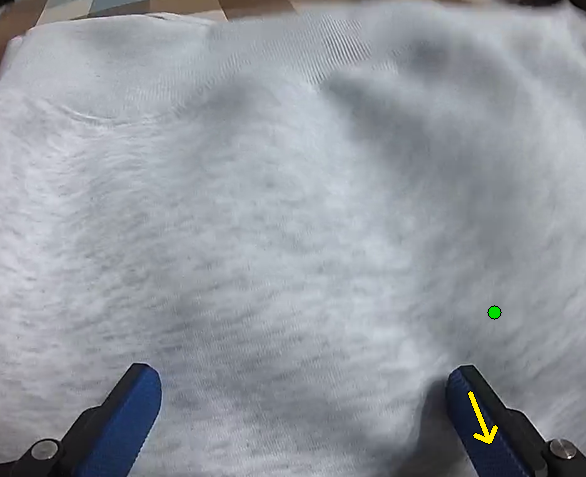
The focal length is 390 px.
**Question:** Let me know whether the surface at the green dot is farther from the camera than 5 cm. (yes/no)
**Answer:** Yes

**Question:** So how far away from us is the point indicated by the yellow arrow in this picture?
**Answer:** From the viewpoint of this photo, the point indicated by the yellow arrow is 7.9 cm away.

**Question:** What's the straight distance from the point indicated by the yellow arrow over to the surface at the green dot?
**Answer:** As the crow flies, the point indicated by the yellow arrow to the surface at the green dot is 5.5 cm.

